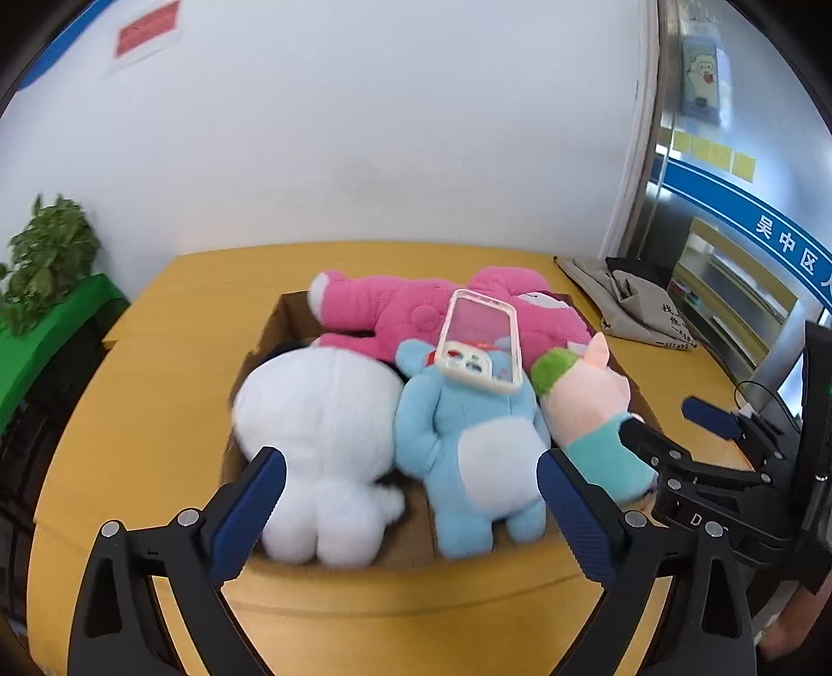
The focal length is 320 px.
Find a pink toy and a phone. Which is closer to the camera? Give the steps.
Pink toy: at (397, 308), depth ~ 35.2 cm
Phone: at (478, 350), depth ~ 28.2 cm
Compare the depths: 28.2 < 35.2
Answer: phone
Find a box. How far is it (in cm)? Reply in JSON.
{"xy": [408, 545], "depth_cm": 26.1}
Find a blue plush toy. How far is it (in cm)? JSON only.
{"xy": [475, 444], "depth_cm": 24.2}
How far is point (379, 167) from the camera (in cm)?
67.4
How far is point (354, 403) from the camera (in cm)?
24.0
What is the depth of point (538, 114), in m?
0.592
